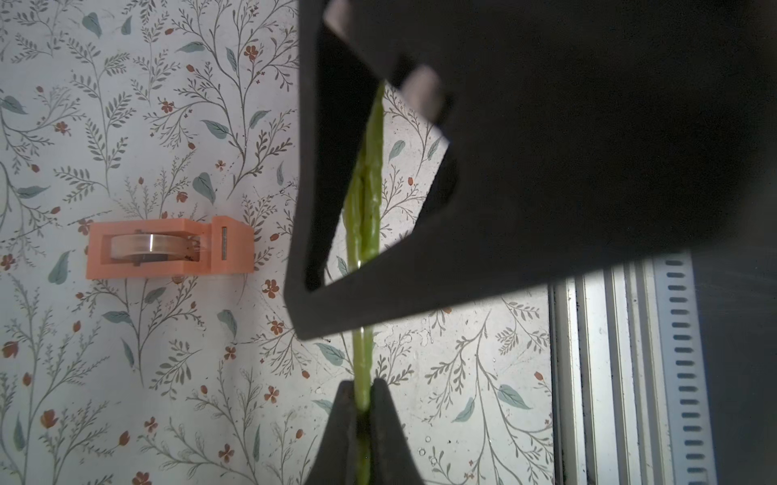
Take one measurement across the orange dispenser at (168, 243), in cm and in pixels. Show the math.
Actual size ~ 4.2 cm
Opposite edges: (168, 219), (170, 275)
Apparent size = sqrt((170 - 168)**2 + (275 - 219)**2) = 56 px
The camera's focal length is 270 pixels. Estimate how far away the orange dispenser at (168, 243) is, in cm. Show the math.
Distance from the camera = focal length * actual size / apparent size = 270 * 4.2 / 56 = 20.2 cm
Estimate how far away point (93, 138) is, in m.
0.288
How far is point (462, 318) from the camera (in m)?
0.265
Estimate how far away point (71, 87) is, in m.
0.294
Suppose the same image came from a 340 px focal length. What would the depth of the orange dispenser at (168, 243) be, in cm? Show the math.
Distance from the camera = focal length * actual size / apparent size = 340 * 4.2 / 56 = 25.5 cm
